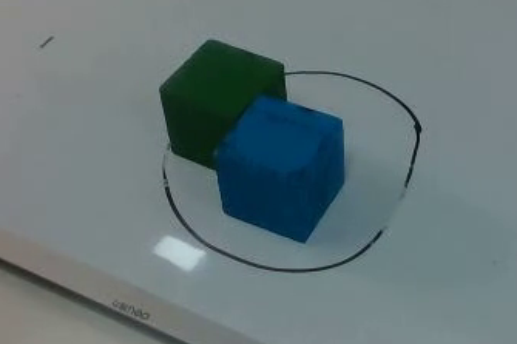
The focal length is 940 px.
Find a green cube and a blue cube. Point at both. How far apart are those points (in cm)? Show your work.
Green cube: pixel (206, 96), depth ≈ 49.8 cm
Blue cube: pixel (281, 158), depth ≈ 46.3 cm
Gap across the image ≈ 5.5 cm
Depth gap = 49.8 − 46.3 = 3.5 cm
Straight-line distance = √(gap across the image² + depth gap²) = √(5.5² + 3.5²) = 6.5 cm
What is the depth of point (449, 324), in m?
0.46
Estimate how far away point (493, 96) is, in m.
0.56
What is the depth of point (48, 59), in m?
0.61
